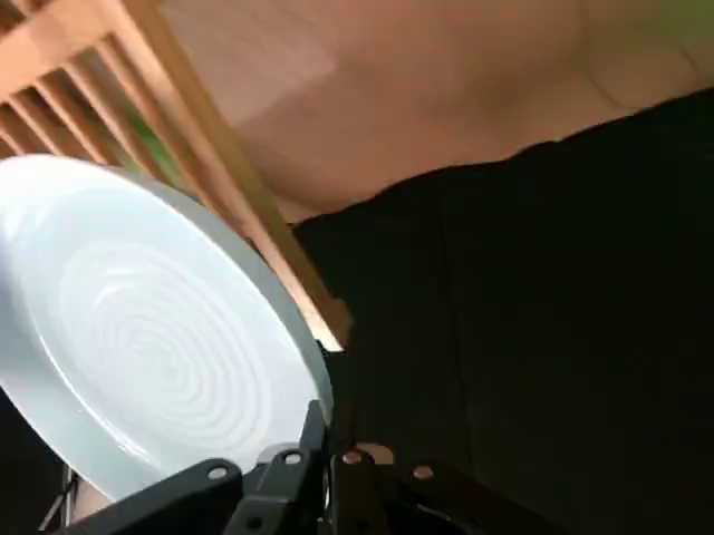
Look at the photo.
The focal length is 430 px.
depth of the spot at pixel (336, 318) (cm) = 23.2
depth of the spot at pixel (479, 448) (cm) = 61.2
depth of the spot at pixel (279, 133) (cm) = 52.2
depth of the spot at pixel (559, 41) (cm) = 41.1
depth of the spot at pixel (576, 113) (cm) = 53.4
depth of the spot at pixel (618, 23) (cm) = 39.5
